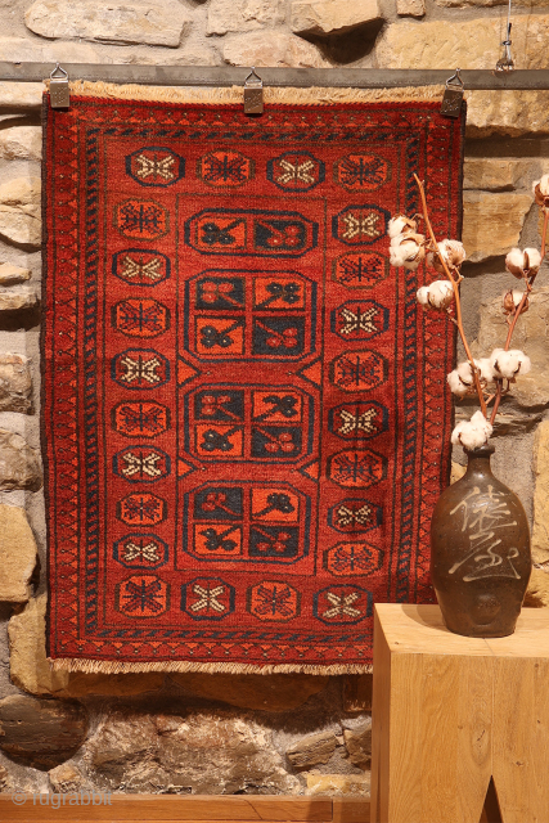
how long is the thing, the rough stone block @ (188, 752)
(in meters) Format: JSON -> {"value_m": 0.42}
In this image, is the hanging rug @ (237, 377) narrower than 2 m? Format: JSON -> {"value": true}
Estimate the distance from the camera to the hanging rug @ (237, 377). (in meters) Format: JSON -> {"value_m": 1.93}
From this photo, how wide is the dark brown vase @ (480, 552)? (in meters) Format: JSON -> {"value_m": 0.16}
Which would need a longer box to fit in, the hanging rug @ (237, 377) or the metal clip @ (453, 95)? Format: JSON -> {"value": "hanging rug"}
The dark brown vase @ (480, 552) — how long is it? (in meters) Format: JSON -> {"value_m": 0.30}
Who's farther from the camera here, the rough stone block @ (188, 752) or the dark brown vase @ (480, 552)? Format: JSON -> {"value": "rough stone block"}
